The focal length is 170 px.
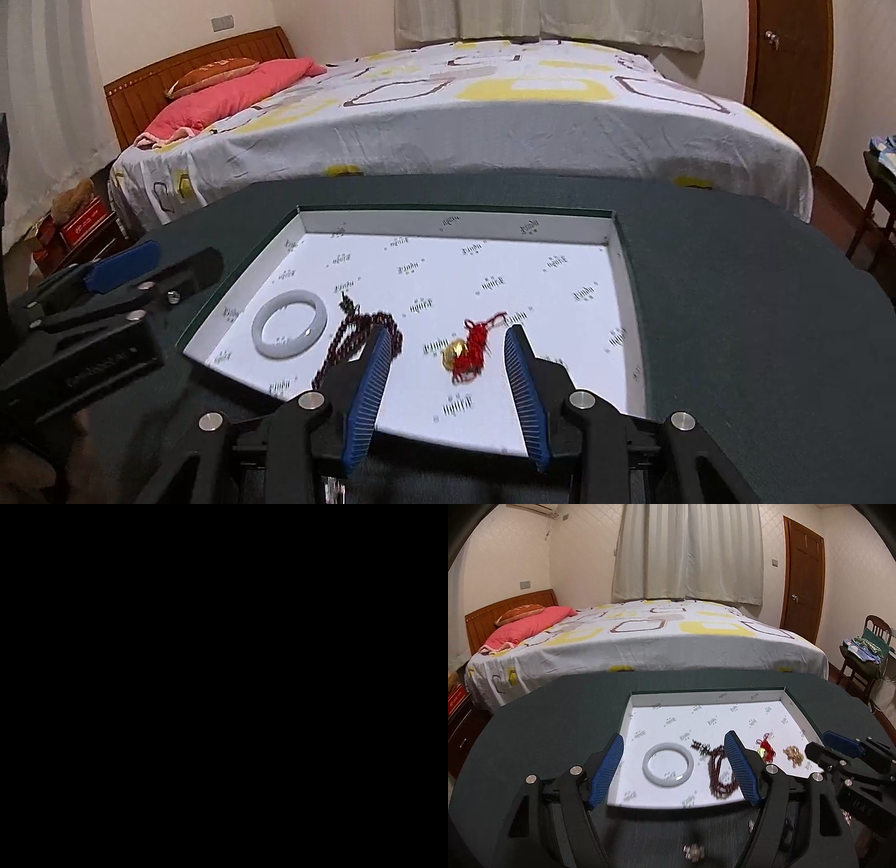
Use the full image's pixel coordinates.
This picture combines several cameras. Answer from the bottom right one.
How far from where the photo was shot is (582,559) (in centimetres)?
133.3

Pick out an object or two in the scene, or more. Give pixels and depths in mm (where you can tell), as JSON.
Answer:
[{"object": "green table", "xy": [560, 705], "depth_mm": 346}, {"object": "dark red bead string", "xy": [718, 773]}, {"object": "white jade bangle", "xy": [668, 766]}, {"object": "wooden chair", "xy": [865, 660]}, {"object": "gold chain", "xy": [793, 754]}, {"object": "bed", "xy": [644, 638], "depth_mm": 506}]

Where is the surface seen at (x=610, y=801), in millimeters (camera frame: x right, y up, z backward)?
(-80, -138, -173)

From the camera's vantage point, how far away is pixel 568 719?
308mm

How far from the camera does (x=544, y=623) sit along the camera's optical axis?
91.5 centimetres

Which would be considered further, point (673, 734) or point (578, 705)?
point (578, 705)

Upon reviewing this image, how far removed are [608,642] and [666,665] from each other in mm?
203

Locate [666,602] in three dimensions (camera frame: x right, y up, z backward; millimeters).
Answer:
(-78, 886, -1541)

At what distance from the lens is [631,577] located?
4.856ft

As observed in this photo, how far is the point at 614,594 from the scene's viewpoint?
1.578m

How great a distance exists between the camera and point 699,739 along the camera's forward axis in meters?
0.264

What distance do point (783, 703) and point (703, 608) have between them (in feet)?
3.290

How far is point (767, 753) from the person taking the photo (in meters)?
0.220

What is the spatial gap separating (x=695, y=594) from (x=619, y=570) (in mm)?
857

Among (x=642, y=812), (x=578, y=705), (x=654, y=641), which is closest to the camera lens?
(x=642, y=812)

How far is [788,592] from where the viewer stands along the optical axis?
1.548 meters

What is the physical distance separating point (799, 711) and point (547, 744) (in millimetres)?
489

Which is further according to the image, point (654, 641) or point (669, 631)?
point (669, 631)
